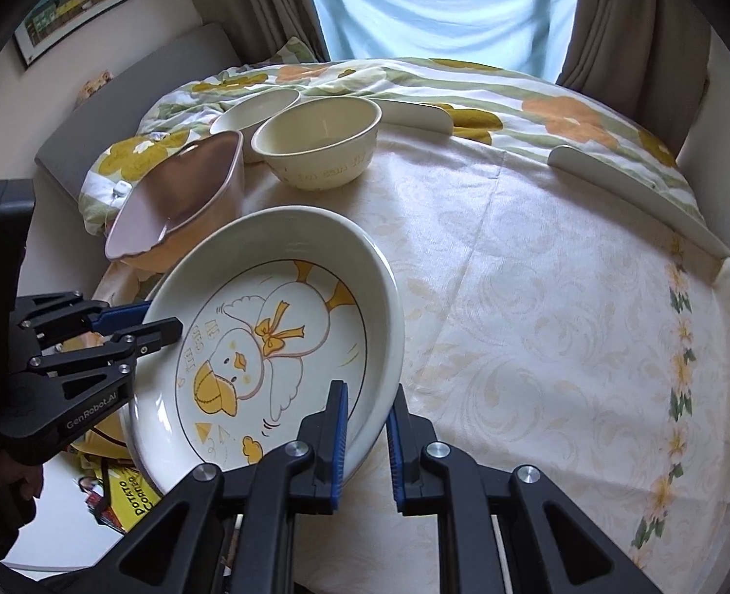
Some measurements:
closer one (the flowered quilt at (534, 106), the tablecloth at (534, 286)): tablecloth
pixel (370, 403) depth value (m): 0.12
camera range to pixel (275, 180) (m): 0.28
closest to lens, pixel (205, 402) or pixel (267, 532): pixel (267, 532)
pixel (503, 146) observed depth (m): 0.53
